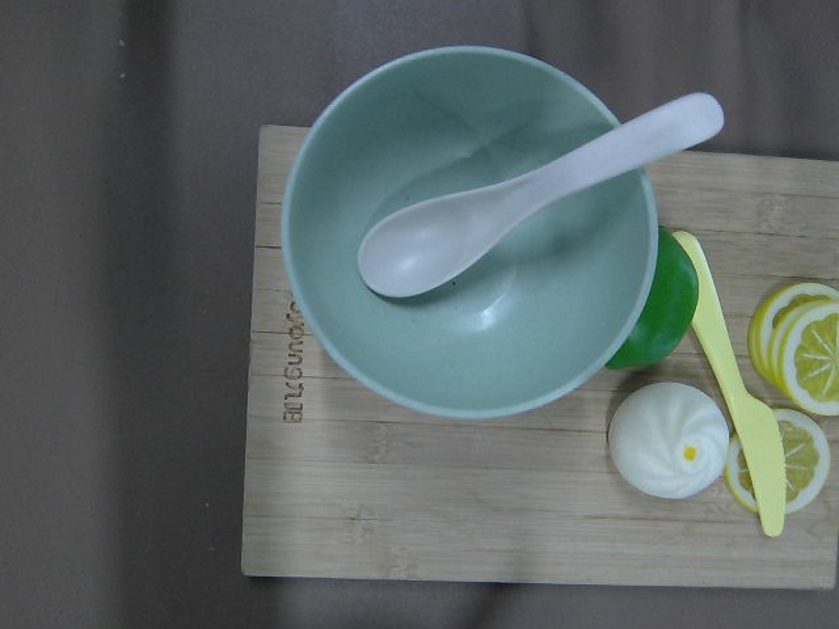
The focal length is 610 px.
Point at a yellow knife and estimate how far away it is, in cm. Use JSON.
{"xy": [753, 418], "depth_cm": 32.6}
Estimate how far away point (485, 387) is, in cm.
23.1
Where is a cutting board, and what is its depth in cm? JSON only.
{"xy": [365, 488], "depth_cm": 32.2}
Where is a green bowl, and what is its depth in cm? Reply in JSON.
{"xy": [500, 341], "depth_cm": 25.8}
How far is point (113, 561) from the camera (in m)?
0.332
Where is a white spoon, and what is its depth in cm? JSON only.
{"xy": [429, 241], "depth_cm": 25.6}
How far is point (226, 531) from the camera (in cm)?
33.4
